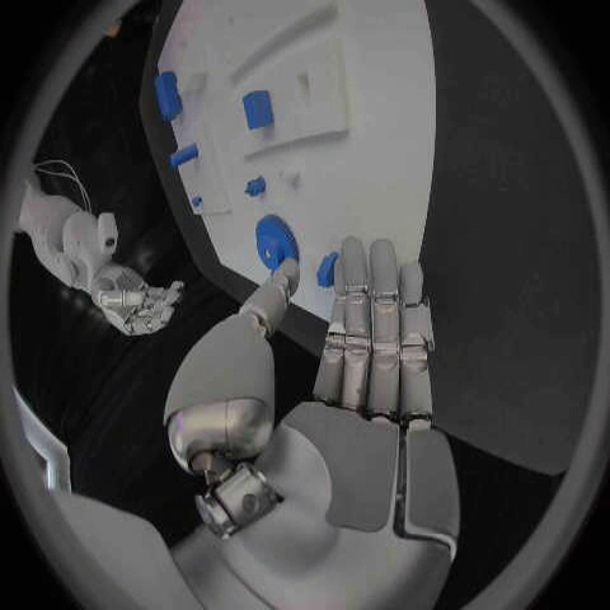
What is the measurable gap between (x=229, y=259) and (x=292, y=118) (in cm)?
26.0

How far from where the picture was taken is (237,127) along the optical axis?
125 millimetres

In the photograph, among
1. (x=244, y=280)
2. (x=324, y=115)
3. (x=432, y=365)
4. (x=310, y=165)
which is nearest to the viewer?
(x=324, y=115)

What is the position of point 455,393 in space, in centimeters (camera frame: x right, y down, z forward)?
(16.9, 7.8, 14.5)

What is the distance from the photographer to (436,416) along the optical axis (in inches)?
7.15

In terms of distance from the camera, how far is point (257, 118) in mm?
91

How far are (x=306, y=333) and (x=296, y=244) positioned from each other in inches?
5.32

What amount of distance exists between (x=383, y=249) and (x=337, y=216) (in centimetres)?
4.3

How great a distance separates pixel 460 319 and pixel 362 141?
0.421ft

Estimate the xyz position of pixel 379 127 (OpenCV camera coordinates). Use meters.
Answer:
(0.042, -0.082, 0.075)

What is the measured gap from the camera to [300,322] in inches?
10.61

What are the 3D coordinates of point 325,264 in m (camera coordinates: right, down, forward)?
(0.016, -0.027, 0.140)

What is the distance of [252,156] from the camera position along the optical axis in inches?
5.53

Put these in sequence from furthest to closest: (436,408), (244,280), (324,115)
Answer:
(244,280), (436,408), (324,115)

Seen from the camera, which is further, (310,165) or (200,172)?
(200,172)

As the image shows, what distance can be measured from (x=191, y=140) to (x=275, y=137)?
0.167m

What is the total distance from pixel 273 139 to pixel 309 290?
131 millimetres

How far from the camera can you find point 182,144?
0.631 ft

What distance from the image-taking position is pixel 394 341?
9.1cm

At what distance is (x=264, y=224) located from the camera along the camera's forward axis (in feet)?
0.548

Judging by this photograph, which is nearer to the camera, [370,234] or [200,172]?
[370,234]

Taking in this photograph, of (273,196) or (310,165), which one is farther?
(273,196)

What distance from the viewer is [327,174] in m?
0.113
